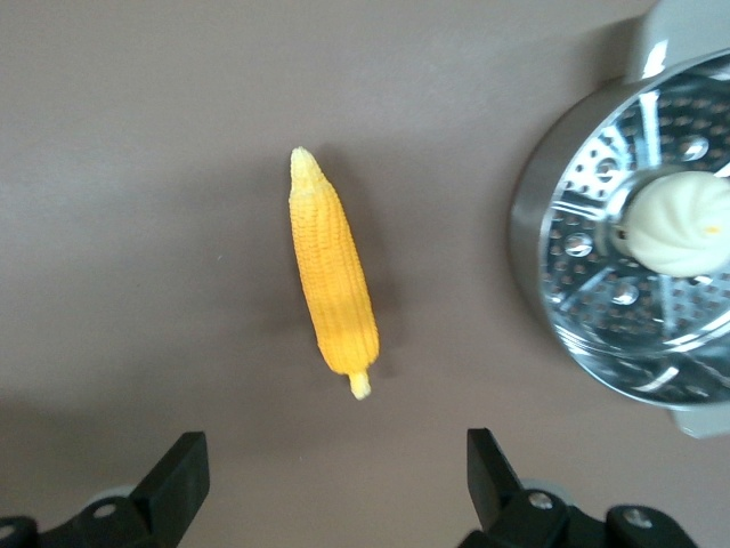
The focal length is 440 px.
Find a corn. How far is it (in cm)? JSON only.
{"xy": [331, 274], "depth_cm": 33.9}
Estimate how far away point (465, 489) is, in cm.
44.4
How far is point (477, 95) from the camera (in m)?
0.331
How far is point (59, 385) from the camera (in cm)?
42.3
